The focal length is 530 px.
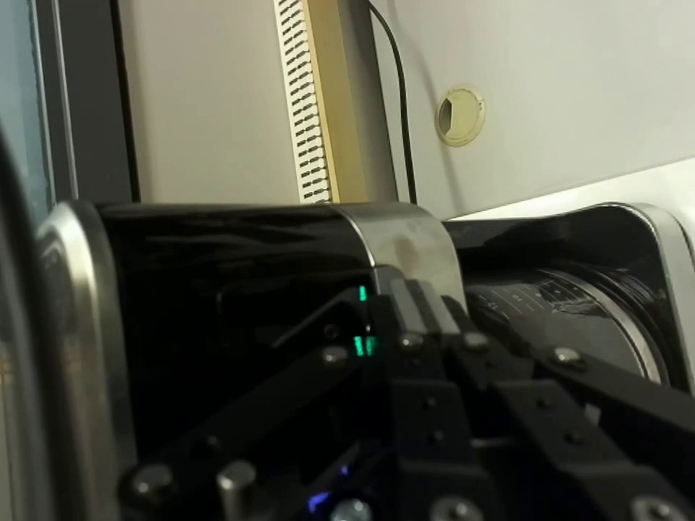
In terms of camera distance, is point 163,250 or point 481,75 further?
point 481,75

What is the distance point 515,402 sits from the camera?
4.04 inches

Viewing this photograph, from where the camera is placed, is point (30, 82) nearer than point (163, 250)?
No

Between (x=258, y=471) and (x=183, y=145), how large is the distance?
1.793ft

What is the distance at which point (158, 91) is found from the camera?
0.573 meters

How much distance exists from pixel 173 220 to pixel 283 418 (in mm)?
77

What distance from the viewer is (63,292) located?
139 mm

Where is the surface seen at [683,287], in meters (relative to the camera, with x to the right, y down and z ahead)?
(0.194, 0.016, 0.322)

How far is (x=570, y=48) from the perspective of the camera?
538 millimetres

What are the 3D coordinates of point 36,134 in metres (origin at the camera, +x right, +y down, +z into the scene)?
(-0.330, -0.133, 0.544)

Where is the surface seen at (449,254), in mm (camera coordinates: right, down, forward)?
(38, -2, 201)

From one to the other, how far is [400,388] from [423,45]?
642 mm

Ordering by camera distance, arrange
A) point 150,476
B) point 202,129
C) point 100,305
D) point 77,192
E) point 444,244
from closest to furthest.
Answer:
1. point 150,476
2. point 100,305
3. point 444,244
4. point 77,192
5. point 202,129

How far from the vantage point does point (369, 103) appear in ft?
2.348

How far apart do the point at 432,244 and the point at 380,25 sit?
0.607 metres

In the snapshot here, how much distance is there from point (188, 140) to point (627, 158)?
0.443m

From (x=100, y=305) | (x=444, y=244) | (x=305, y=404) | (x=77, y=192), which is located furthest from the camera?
(x=77, y=192)

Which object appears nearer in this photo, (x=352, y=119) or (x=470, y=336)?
(x=470, y=336)

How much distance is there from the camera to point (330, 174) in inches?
24.45

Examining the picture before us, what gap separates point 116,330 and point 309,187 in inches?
20.69

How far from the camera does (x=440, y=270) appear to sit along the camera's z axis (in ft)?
0.638

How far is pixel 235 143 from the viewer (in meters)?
0.621

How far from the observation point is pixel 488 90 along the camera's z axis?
0.606 meters
